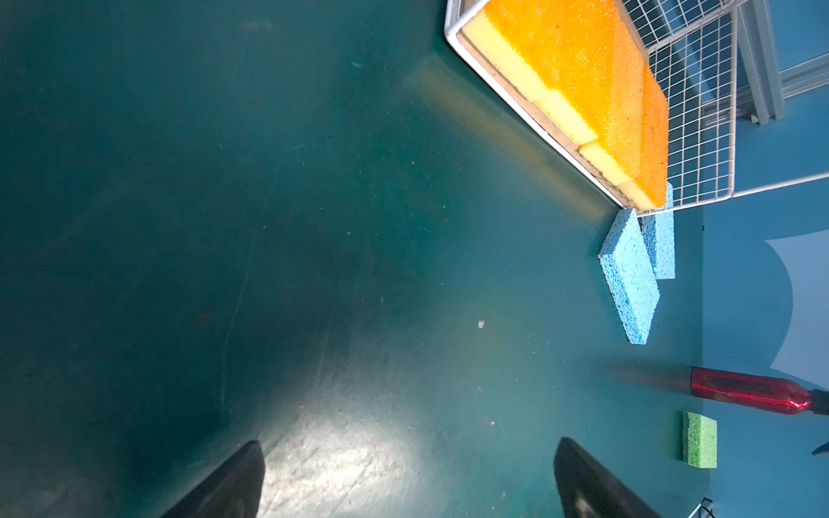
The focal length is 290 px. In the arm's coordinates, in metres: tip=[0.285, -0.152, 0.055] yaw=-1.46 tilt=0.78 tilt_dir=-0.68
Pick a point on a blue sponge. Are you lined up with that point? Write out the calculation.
Blue sponge: at (623, 256)
Where the gripper would land, going straight down: (348, 410)
Error right in the image ≈ 0.279 m
Error up in the image ≈ 0.086 m
Image right, in the arm's axes = (cos(yaw), sin(yaw)) = (cos(-1.46), sin(-1.46)) = (0.111, -0.994)
Image up, in the arm's axes = (-sin(yaw), cos(yaw)) = (0.994, 0.111)
Move = error right × image right + error up × image up = 0.279 × (0.111, -0.994) + 0.086 × (0.994, 0.111) = (0.116, -0.268) m
Goal = tip + move = (0.285, -0.152) + (0.116, -0.268) = (0.401, -0.420) m
Length of the move = √(0.116² + (-0.268)²) = 0.292 m
Lined up (within 0.02 m)? 0.292 ≥ 0.02, so no
